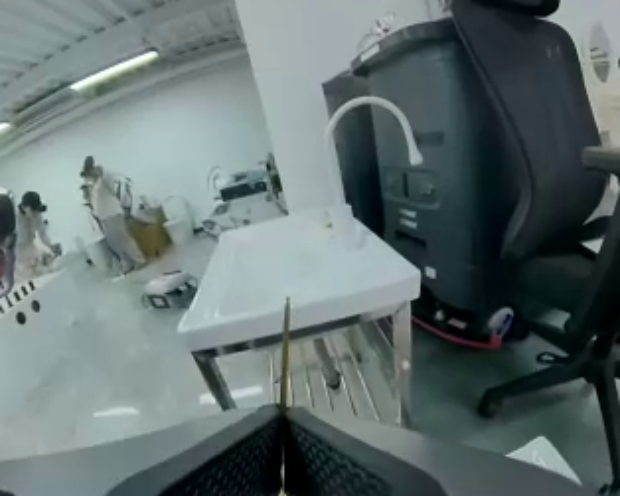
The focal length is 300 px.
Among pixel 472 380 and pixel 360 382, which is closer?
pixel 472 380

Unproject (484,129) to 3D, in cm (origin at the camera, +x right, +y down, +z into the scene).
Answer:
(49.0, -33.0, 75.1)

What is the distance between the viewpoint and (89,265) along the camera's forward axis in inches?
159.05

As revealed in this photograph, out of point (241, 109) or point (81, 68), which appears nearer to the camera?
point (81, 68)

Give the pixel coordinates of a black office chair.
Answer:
(579,196)

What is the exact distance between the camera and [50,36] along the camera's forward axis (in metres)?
1.98

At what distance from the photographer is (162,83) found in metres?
3.65

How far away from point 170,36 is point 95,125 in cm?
184.0

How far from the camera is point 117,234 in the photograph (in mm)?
3365

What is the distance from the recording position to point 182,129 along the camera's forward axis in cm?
394.9

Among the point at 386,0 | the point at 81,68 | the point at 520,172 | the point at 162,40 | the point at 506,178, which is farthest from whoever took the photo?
the point at 162,40

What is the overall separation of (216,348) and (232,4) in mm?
3410

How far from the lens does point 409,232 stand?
1098mm

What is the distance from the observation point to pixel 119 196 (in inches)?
132.61

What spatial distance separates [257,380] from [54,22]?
11.544 feet

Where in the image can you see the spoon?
(283, 338)

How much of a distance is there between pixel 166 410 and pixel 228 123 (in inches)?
150.82

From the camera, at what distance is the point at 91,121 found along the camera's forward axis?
11.891 ft

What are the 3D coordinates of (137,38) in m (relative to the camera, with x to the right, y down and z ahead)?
(-1.778, -2.250, 2.493)
